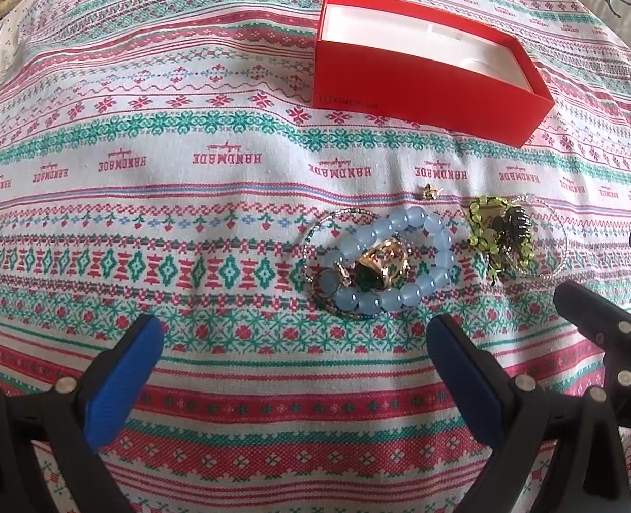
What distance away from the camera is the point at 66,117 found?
0.522 ft

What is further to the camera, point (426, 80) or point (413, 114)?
point (413, 114)

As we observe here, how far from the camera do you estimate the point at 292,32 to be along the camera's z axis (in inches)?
8.97

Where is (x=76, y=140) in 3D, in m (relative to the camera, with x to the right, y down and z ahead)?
(-0.165, -0.078, 0.159)

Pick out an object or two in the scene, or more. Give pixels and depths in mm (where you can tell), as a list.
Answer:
- pale blue bead bracelet (407,298)
- open red box (413,82): 171 mm
- small gold earring (429,190): 184 mm

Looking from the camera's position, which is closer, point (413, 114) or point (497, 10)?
point (413, 114)

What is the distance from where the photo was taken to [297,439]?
12.7cm

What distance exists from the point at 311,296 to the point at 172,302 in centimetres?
7.1

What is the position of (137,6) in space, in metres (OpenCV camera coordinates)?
(-0.190, -0.270, 0.216)

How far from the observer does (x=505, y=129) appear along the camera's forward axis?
0.193 m

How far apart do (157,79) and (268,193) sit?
0.428 ft

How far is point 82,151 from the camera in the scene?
16.1 centimetres

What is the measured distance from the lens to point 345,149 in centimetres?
18.9

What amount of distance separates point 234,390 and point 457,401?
0.092 meters

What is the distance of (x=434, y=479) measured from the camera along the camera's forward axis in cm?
11.6

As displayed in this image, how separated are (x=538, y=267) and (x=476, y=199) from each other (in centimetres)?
6.5

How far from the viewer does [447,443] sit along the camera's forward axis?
0.407 ft

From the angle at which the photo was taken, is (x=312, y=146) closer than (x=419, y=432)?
No
